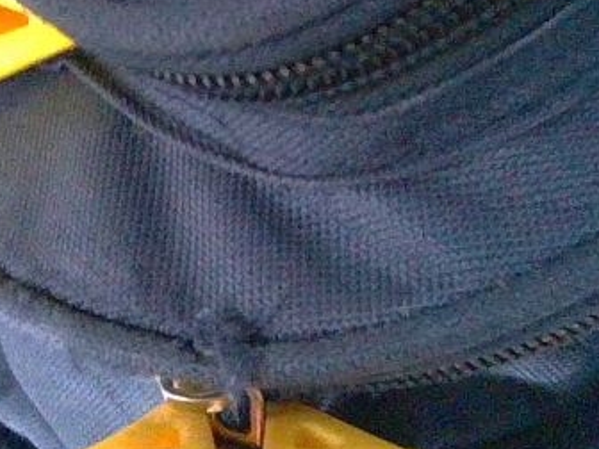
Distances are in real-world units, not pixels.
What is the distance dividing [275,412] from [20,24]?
0.06 meters

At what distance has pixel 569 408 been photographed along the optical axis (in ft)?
0.31

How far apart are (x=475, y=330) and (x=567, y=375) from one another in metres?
0.02

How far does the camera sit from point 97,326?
3.48 inches

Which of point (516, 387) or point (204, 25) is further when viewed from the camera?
point (516, 387)

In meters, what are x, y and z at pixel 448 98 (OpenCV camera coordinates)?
(0.016, -0.013, 0.076)

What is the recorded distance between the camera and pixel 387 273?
79 mm

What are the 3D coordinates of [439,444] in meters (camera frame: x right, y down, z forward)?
(0.018, 0.029, 0.096)

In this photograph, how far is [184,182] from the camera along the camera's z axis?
0.290 feet

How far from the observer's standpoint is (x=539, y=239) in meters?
0.08

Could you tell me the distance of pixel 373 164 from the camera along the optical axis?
79mm

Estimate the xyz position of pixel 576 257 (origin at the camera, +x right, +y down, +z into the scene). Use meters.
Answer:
(0.029, 0.003, 0.078)

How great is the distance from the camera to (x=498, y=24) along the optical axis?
74 millimetres

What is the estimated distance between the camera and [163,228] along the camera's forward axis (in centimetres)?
8.8

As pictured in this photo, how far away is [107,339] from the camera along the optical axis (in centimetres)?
8.7

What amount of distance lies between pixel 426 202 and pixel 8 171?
0.06m

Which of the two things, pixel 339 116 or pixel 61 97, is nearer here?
pixel 339 116

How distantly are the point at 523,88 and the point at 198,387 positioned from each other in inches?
1.99

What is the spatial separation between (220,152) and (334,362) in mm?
28
